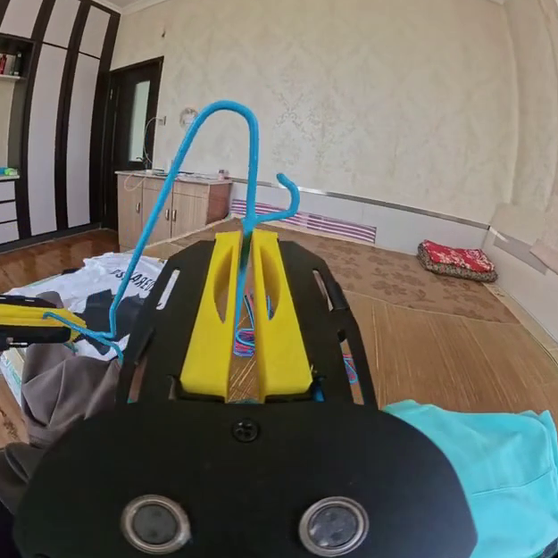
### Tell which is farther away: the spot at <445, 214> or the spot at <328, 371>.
the spot at <445, 214>

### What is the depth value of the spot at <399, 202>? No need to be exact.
2.1m

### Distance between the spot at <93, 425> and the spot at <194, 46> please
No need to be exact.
3.4m

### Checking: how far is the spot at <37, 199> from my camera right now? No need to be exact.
2.2m

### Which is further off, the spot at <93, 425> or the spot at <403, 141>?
the spot at <403, 141>

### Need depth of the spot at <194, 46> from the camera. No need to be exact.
2.0m

